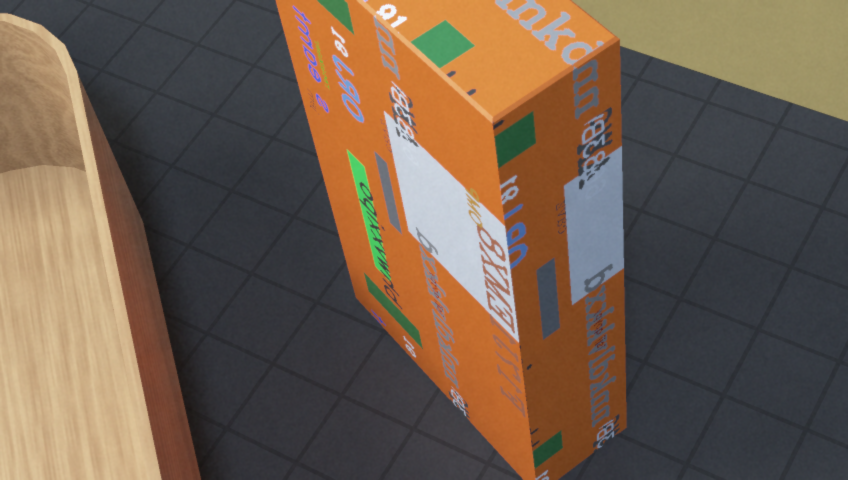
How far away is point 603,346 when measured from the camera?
0.419 metres

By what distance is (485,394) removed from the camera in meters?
0.440

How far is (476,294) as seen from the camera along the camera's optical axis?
39.4 centimetres

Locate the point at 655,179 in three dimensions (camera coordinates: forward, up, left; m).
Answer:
(0.521, 0.021, -0.079)

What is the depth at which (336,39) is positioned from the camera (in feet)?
1.220

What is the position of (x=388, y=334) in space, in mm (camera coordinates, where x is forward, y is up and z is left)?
(496, -31, 12)

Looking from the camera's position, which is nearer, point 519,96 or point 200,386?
point 519,96

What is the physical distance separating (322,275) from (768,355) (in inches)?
5.84

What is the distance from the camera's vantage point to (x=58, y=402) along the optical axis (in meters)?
0.492

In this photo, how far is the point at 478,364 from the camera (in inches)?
16.89

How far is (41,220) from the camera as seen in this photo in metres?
0.538

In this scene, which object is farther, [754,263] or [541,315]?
[754,263]

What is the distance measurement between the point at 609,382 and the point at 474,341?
0.147ft

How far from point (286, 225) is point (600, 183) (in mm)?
188

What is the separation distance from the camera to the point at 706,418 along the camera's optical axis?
1.525 ft

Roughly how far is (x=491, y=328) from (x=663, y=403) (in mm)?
93

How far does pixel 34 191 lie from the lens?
546 millimetres

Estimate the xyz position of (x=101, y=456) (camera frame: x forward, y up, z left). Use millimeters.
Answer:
(478, -68, 101)

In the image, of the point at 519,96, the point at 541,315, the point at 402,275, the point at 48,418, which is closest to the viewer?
the point at 519,96

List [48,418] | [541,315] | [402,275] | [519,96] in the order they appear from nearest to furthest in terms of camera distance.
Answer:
[519,96]
[541,315]
[402,275]
[48,418]

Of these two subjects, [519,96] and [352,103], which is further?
[352,103]

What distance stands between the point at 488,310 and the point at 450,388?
82 mm

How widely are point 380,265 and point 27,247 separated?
0.146m
